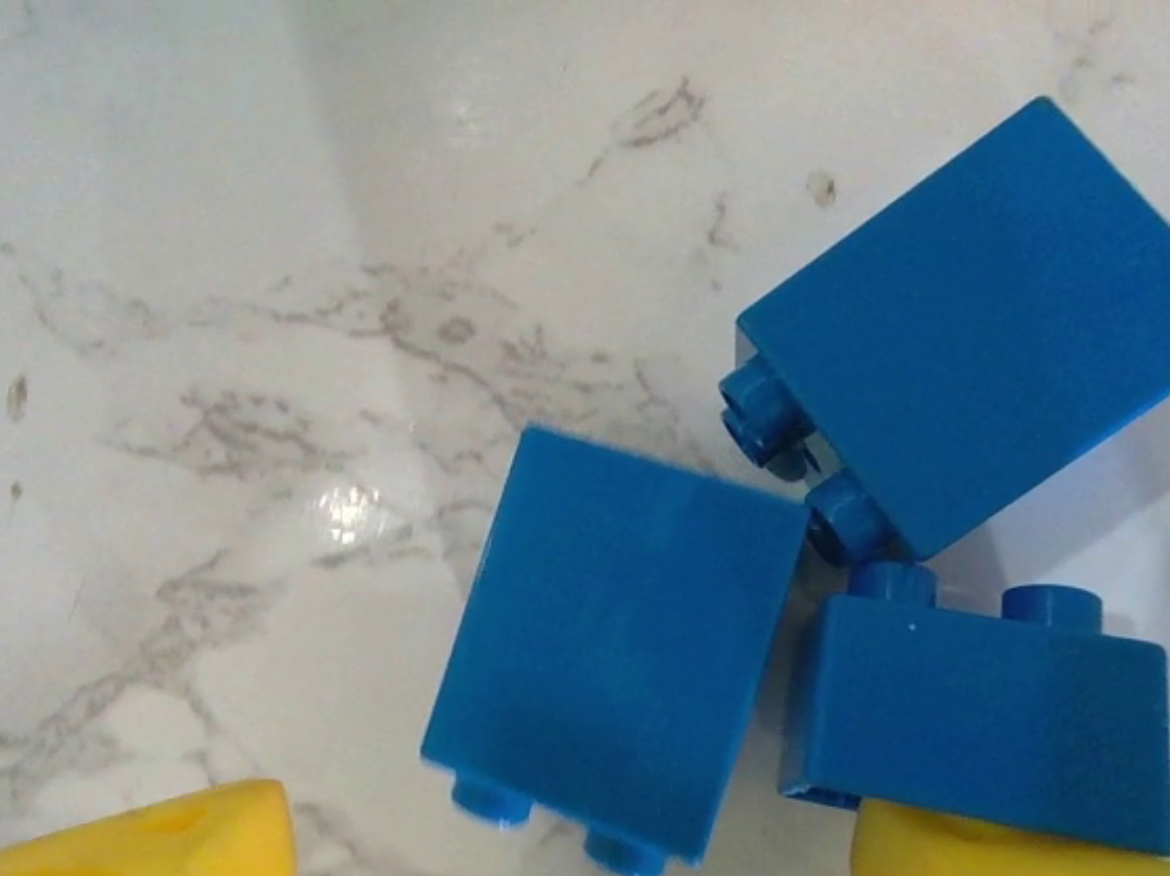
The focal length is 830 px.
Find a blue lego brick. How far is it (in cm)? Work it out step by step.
Location: (1019, 305)
Edges: (832, 444), (1153, 211)
Span in pixels = sqrt((1153 - 832)^2 + (444 - 211)^2) = 397 px
Actual span: about 3.8 cm
Distance = focal length * actual span / span in pixels = 830 * 3.8 / 397 = 7.9 cm
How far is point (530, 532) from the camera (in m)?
0.088
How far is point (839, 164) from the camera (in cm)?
11.7
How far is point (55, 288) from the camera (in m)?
0.141
